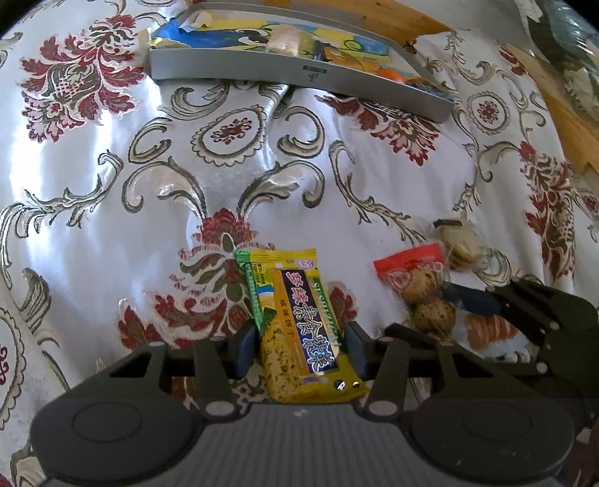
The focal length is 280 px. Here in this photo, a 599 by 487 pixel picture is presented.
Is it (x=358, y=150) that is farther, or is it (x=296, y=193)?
(x=358, y=150)

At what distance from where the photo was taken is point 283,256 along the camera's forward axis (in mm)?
177

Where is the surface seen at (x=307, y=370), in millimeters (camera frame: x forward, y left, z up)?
(127, -3, -53)

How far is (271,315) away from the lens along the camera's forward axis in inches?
5.74

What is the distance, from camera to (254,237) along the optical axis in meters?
0.197

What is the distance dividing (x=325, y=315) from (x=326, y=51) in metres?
0.323

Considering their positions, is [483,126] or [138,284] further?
[483,126]

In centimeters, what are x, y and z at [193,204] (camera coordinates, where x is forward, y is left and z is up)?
(18.3, 7.7, 3.9)

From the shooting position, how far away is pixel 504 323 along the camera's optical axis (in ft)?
0.609

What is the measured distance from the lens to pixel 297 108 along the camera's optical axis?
0.767 feet

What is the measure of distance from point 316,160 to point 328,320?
12.9 centimetres

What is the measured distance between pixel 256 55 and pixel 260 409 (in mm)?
276

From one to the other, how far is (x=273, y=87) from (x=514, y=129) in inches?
11.95

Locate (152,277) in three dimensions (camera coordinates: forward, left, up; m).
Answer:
(0.162, 0.097, -0.011)

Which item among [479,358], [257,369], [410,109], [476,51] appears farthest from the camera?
[476,51]

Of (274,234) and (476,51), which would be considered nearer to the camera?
(274,234)

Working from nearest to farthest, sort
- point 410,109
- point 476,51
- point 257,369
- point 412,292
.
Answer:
1. point 257,369
2. point 412,292
3. point 410,109
4. point 476,51

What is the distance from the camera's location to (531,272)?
0.670ft

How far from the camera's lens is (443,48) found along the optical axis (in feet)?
1.032

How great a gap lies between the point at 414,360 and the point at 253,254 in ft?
0.385

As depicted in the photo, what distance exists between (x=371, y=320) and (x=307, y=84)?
0.234m

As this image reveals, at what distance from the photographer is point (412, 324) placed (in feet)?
0.610

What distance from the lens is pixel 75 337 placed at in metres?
0.107
